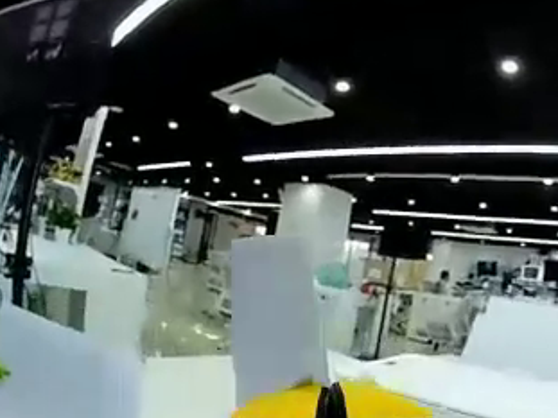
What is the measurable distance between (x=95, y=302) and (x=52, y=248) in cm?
80.5

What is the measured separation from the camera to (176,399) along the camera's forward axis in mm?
627

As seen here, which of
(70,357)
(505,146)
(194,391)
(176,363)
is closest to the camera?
(70,357)

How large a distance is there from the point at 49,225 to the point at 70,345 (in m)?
3.143

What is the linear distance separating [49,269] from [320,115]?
2.864 meters

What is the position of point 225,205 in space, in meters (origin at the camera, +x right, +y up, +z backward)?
(-0.815, 0.054, -5.677)

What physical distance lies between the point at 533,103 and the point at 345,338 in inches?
125.50

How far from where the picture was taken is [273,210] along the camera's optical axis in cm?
562.9

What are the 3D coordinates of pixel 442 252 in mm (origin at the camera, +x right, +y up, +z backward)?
(2525, -677, -5470)

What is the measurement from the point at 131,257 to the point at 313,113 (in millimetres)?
2207

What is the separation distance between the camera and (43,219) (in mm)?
2984

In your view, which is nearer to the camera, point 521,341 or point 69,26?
point 521,341

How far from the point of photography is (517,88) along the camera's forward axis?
2987 millimetres

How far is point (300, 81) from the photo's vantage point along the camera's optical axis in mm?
3349

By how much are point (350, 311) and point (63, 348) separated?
147.31 inches

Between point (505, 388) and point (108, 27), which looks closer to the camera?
point (505, 388)

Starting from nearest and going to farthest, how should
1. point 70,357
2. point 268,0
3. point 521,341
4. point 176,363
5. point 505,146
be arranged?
point 70,357 → point 521,341 → point 176,363 → point 268,0 → point 505,146

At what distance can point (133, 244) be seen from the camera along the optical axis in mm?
3012

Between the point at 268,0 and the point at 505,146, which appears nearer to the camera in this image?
the point at 268,0

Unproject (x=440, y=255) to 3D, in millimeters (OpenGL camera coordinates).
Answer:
(2490, -731, -5459)

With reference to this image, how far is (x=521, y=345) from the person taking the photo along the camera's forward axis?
584mm

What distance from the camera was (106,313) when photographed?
2.015m

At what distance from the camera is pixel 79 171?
331.6cm
